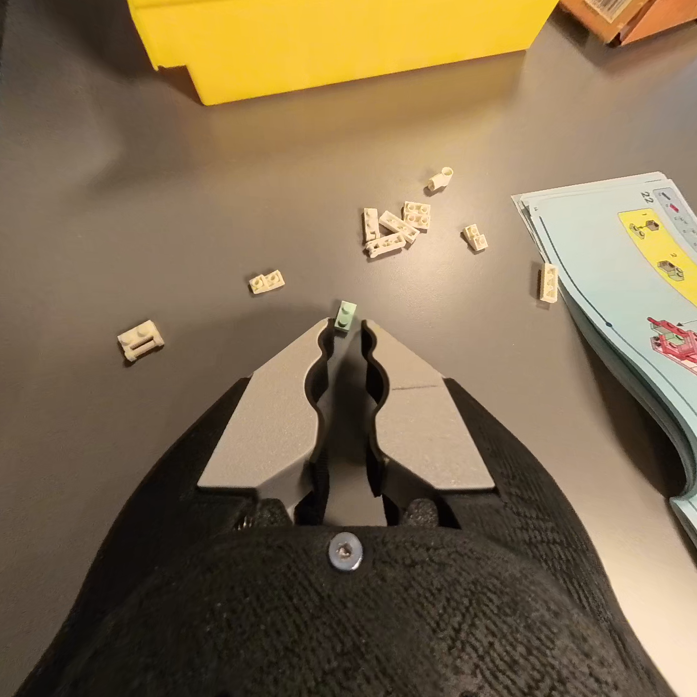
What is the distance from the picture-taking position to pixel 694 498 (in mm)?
142

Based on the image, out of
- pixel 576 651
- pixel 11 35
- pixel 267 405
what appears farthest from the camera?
pixel 11 35

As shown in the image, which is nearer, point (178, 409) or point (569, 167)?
point (178, 409)

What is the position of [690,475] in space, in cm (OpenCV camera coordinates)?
(15.5, 5.7, 13.3)

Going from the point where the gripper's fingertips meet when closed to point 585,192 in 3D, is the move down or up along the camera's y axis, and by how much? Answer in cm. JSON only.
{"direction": "up", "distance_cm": 9.3}

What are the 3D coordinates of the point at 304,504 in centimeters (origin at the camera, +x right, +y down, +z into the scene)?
(-2.0, 6.9, 12.9)

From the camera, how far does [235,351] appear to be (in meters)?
0.15

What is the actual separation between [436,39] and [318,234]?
0.17m

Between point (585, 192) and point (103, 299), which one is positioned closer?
point (103, 299)

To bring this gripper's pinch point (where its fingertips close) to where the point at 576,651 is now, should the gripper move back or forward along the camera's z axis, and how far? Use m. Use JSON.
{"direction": "back", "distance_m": 0.113}

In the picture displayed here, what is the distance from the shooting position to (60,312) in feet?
0.47

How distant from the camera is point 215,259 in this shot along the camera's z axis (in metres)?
0.16

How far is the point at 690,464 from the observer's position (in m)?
0.13

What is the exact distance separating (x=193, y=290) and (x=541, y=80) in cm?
30.8

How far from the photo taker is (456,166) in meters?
0.20

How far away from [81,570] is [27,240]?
0.16 metres

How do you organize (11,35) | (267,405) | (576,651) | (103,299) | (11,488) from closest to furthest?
(576,651) < (267,405) < (11,488) < (103,299) < (11,35)

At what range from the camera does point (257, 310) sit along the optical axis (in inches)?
6.07

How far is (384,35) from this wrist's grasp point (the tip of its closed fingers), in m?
0.19

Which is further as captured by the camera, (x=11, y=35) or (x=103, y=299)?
(x=11, y=35)

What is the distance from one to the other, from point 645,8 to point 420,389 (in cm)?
37.3

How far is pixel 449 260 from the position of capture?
6.88 inches

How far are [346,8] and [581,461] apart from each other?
27.8cm

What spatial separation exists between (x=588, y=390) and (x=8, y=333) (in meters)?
0.29

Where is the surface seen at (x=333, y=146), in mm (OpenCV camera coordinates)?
(-10, -133, 192)

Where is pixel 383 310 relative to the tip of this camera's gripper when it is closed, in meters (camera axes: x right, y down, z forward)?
(0.020, -0.008, 0.008)

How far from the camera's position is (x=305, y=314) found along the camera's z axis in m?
0.16
